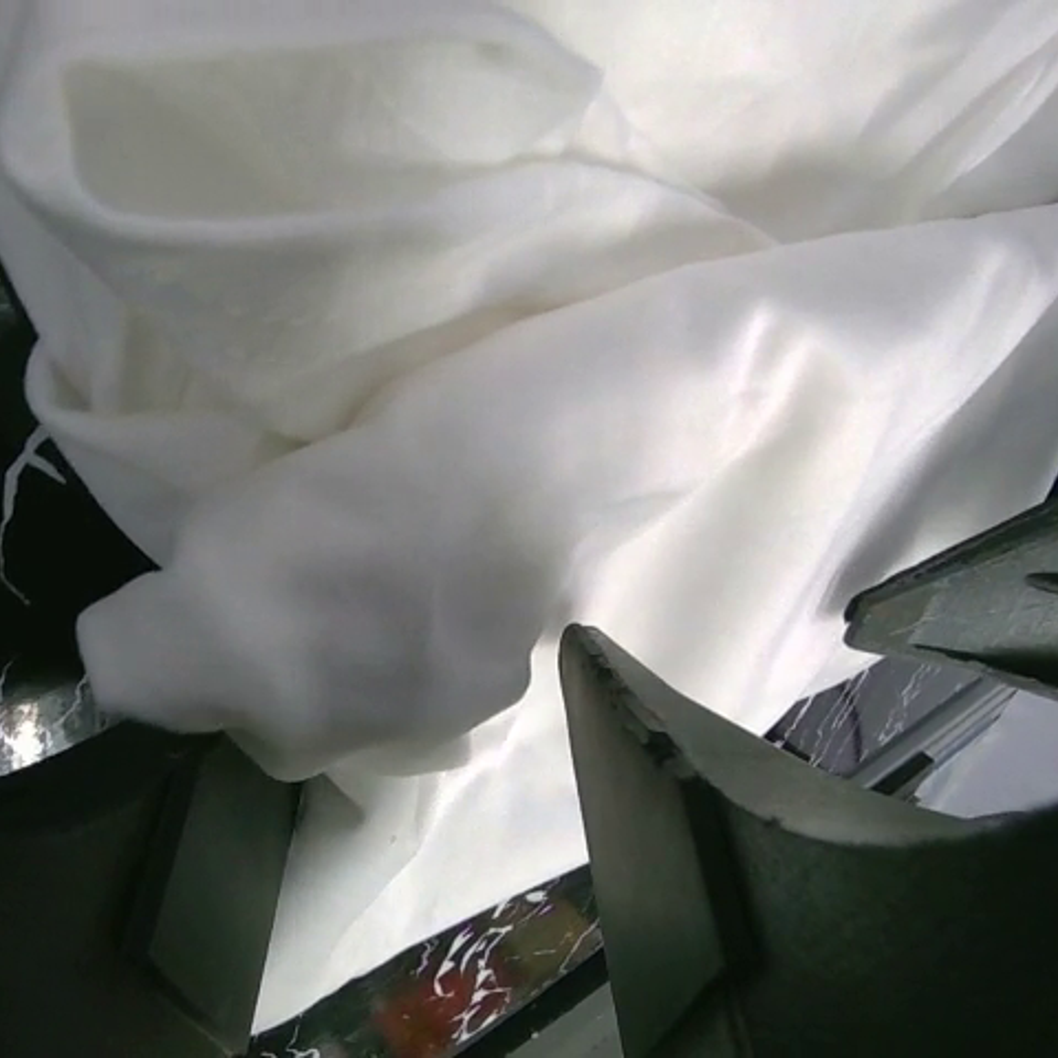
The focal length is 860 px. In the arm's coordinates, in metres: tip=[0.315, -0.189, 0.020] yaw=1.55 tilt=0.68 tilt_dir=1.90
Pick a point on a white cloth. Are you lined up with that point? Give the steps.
White cloth: at (463, 325)
Going straight down, the gripper lands at: (428, 648)
Gap right in the picture ≈ 0.009 m
Gap up in the picture ≈ 0.055 m
Picture right, in the arm's axes = (cos(yaw), sin(yaw)) = (cos(1.55), sin(1.55)) = (0.021, 1.000)
Picture up, in the arm's axes = (-sin(yaw), cos(yaw)) = (-1.000, 0.021)
Move = gap right × picture right + gap up × picture up = 0.009 × (0.021, 1.000) + 0.055 × (-1.000, 0.021) = (-0.055, 0.010) m
New position = tip + move = (0.315, -0.189) + (-0.055, 0.010) = (0.260, -0.179) m
Length of the move = √((-0.055)² + 0.010²) = 0.056 m
Lined up (within 0.02 m)? 0.056 ≥ 0.02, so no
